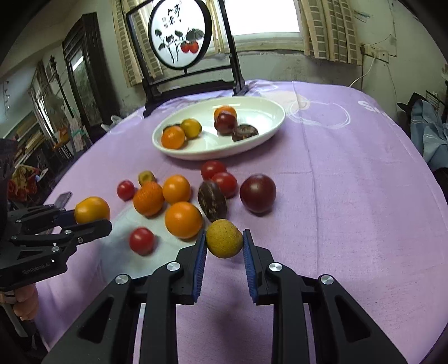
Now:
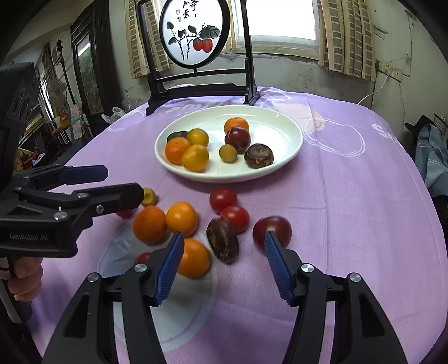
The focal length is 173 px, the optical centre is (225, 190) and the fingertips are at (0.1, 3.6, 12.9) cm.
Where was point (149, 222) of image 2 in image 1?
[147, 194]
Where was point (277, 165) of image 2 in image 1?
[261, 137]
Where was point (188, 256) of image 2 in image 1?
[181, 216]
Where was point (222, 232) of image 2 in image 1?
[209, 190]
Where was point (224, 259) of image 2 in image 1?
[214, 215]
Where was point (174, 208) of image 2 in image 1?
[169, 180]
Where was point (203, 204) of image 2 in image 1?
[197, 179]
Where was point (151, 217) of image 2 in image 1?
[149, 189]
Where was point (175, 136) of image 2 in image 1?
[169, 127]
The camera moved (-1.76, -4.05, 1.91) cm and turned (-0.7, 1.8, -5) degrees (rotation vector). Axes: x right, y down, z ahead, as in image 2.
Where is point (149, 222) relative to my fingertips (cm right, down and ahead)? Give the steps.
Same point in image 1: (147, 194)
Lens distortion: too large to triangulate
Depth ≈ 16.8 cm
Right of the camera ≈ -8.0 cm
Down from the camera ≈ 3.3 cm
From the fingertips = (right, down, depth) - fingertips = (-8.0, 3.3, 16.8) - (0.1, 3.6, 12.9) = (-8.1, -0.3, 3.9) cm
Is that point where the fingertips would close? no
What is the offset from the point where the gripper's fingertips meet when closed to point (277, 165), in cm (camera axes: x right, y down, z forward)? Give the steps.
Same point in image 1: (261, 137)
Lens distortion: too large to triangulate
Depth ≈ 20.3 cm
Right of the camera ≈ 6.5 cm
Down from the camera ≈ -3.0 cm
From the fingertips = (right, down, depth) - fingertips = (6.5, -3.0, 20.3) - (0.1, 3.6, 12.9) = (6.4, -6.6, 7.4) cm
Is that point where the fingertips would close? no
